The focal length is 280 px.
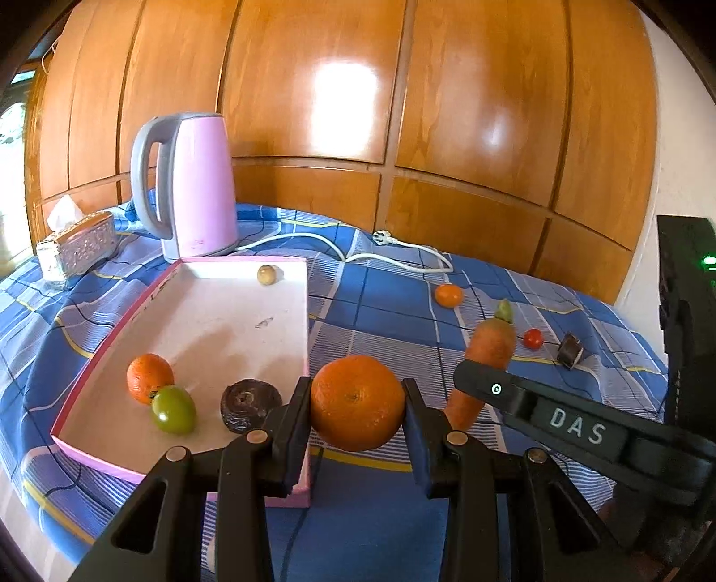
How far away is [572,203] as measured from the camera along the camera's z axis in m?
0.465

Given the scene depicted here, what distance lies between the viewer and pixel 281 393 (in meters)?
0.202

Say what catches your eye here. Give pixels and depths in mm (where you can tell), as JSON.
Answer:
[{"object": "pink tray", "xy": [287, 497]}, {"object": "little brown ball", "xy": [267, 274], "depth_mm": 337}, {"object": "blue cloth", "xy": [381, 314], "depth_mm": 331}, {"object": "green tomato", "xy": [173, 410], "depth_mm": 141}]

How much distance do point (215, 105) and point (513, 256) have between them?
77.1 centimetres

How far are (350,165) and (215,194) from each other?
0.276m

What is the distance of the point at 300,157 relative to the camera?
1.631 ft

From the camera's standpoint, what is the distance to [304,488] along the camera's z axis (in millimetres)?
114

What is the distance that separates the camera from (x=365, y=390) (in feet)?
0.332

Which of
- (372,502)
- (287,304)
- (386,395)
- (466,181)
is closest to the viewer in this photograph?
(386,395)

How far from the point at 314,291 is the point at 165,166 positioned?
0.298m

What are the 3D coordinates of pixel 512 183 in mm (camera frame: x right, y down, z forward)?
(336, -275, 475)

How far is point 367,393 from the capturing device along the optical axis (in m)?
0.100

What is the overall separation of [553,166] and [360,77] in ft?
1.494

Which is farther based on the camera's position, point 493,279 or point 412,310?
point 493,279

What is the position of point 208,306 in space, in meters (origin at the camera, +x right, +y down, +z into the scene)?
(-0.172, -0.006, 0.288)

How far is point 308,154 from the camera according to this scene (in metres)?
0.492

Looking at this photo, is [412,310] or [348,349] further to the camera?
[412,310]

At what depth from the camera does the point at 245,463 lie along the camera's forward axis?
2.49 inches
